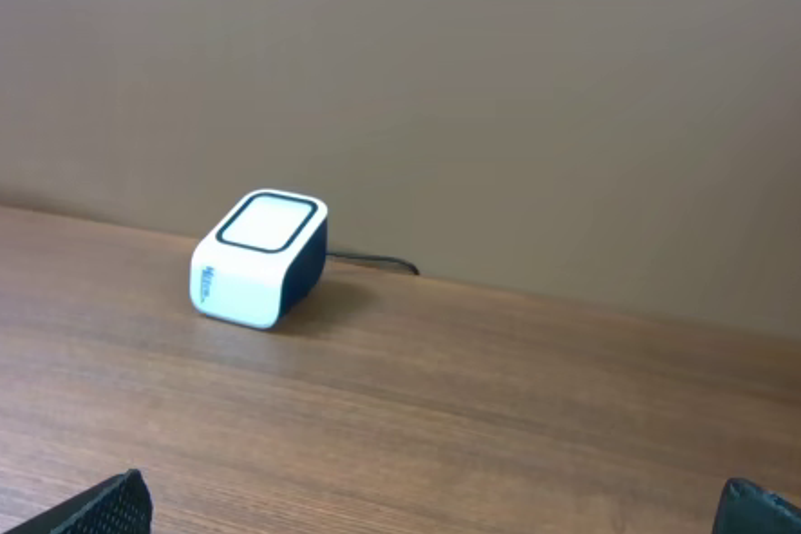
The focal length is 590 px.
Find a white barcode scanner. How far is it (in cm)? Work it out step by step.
Position in the image: (259, 257)
Opposite edges: (201, 242), (320, 271)
Span in pixels = √((320 - 201)² + (271 - 242)²) = 122 px
Real span ≈ 10.9 cm
Distance from the camera = focal length × real span / span in pixels = 590 × 10.9 / 122 = 52.7 cm
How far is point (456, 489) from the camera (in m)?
0.359
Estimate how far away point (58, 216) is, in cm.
70.8
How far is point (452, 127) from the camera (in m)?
0.581
